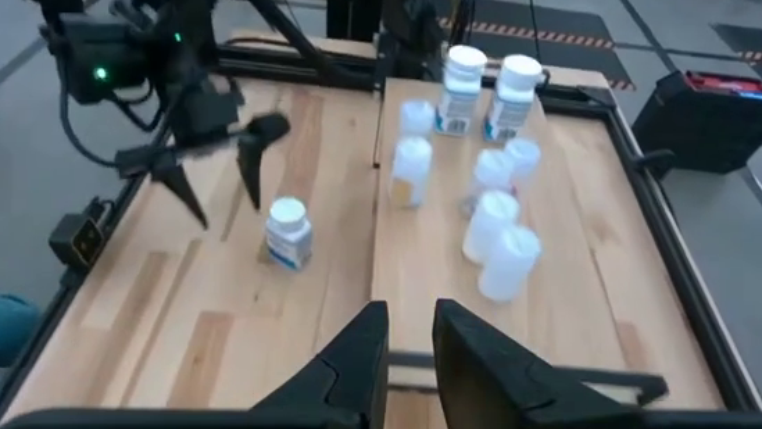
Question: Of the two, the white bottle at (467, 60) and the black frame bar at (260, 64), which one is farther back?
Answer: The black frame bar, I'd say.

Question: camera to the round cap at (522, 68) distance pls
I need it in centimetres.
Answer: The depth is 44.9 centimetres.

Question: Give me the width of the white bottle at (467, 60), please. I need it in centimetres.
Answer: Probably around 3.7 centimetres.

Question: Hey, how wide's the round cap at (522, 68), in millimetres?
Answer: I'd put it at 40 millimetres.

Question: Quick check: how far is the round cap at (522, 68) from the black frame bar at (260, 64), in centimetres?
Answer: 53.4 centimetres

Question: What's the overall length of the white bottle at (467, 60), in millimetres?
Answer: It's about 90 millimetres long.

